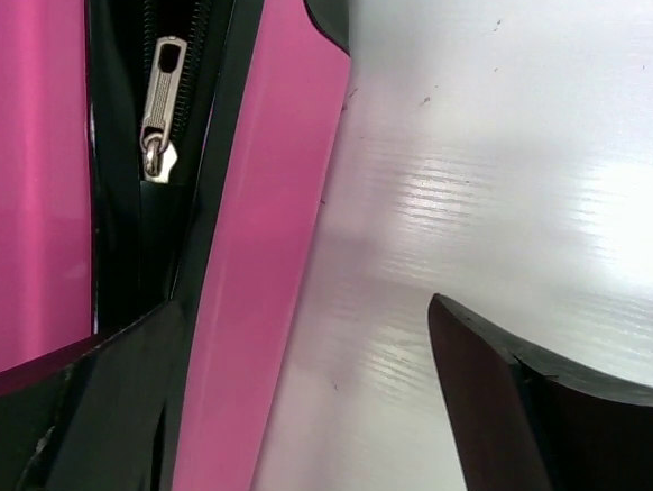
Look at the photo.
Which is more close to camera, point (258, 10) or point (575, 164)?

point (258, 10)

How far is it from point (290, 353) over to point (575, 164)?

roughly 0.178 m

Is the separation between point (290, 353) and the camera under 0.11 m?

nope

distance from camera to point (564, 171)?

roughly 0.200 m

